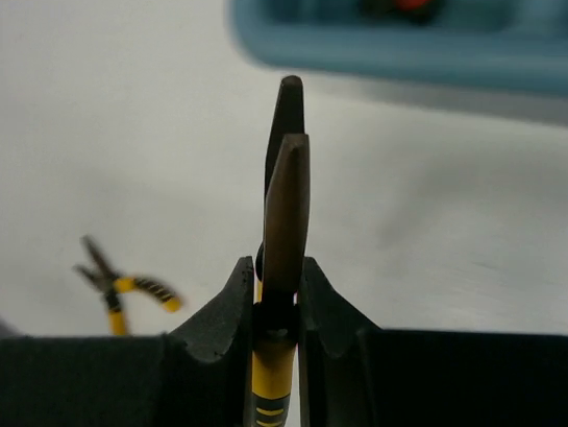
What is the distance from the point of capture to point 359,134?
275 millimetres

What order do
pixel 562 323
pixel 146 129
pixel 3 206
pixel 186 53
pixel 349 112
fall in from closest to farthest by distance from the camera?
pixel 562 323 → pixel 349 112 → pixel 186 53 → pixel 146 129 → pixel 3 206

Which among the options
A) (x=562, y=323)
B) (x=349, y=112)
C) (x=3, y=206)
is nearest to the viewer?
(x=562, y=323)

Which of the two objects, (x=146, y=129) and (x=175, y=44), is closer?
(x=175, y=44)

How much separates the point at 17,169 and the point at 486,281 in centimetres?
50.5

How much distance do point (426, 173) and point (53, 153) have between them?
38.9 cm

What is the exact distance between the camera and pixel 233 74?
316mm

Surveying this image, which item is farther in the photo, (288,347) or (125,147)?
(125,147)

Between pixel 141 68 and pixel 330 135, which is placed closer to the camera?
pixel 330 135

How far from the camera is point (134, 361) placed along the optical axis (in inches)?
1.32

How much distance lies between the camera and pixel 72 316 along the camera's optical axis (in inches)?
18.18

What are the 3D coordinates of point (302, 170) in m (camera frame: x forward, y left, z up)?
(0.100, -0.005, 0.010)

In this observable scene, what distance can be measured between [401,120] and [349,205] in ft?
0.216

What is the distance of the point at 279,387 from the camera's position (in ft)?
0.439

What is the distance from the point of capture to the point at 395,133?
263 mm

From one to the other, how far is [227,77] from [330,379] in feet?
1.000

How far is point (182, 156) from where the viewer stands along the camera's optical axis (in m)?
0.351

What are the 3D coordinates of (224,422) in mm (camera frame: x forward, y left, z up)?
(60, 9, -31)

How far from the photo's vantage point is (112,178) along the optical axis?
399 mm

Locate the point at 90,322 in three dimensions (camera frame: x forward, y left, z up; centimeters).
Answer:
(44.6, 21.2, -11.8)

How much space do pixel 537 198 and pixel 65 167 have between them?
43.1cm

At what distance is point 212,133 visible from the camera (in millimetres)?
333

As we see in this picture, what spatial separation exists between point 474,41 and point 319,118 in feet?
0.436
